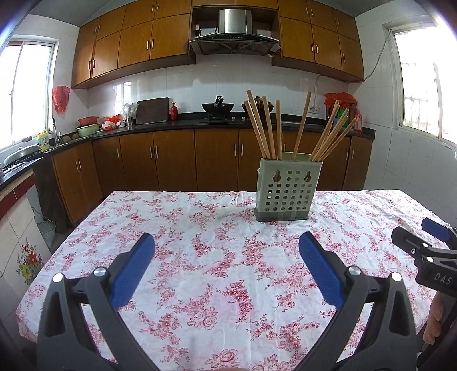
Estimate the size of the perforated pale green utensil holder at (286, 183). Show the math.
Actual span ≈ 15.1 cm
Opposite edges: (286, 220), (291, 152)
Span in pixels = sqrt((291 - 286)^2 + (220 - 152)^2) = 68 px
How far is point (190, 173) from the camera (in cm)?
153.0
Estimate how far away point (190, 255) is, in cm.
27.6
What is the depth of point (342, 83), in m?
1.638
